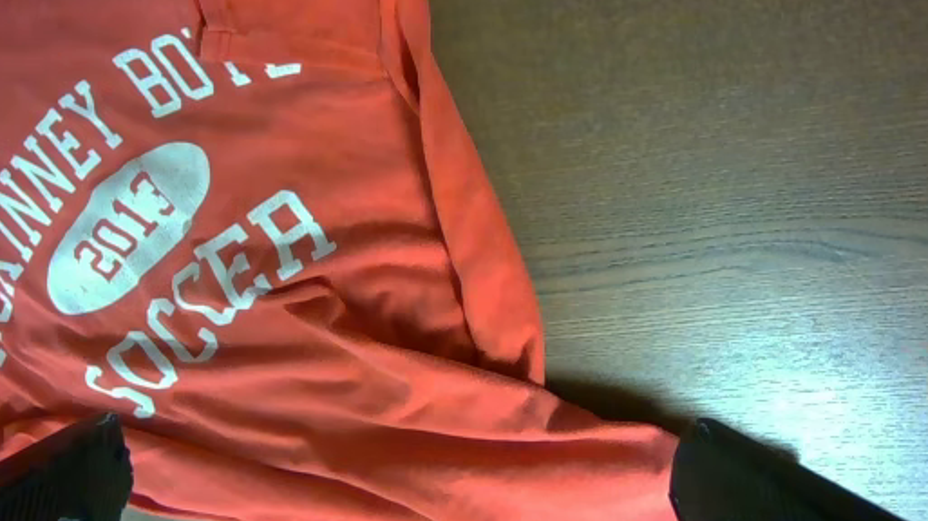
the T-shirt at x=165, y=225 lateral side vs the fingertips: left
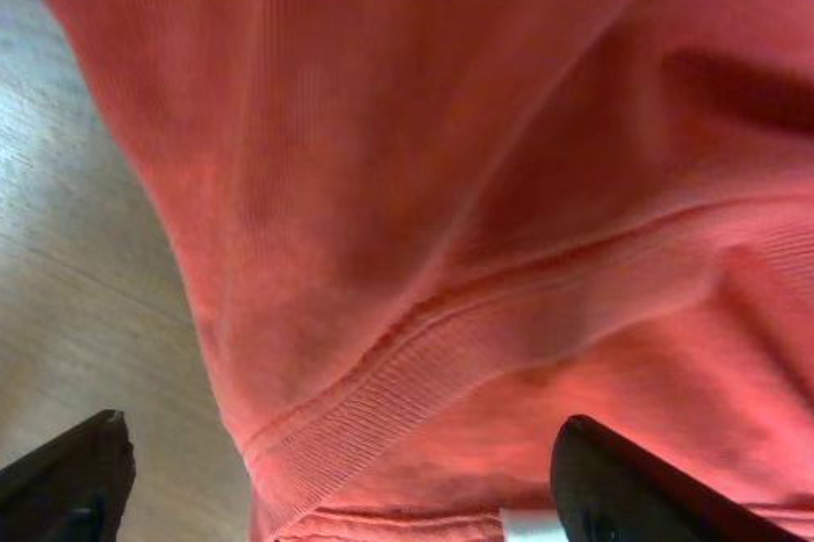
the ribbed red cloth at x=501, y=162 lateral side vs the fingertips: right
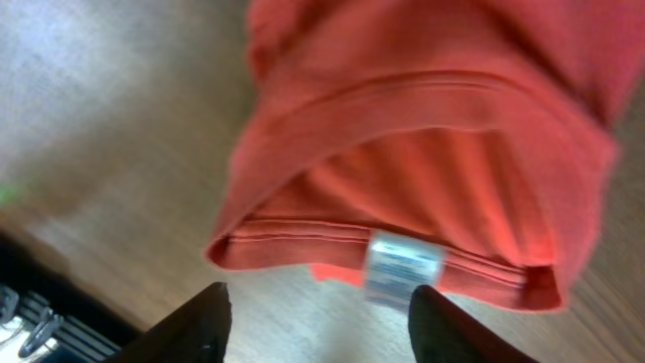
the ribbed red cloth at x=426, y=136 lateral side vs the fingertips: right
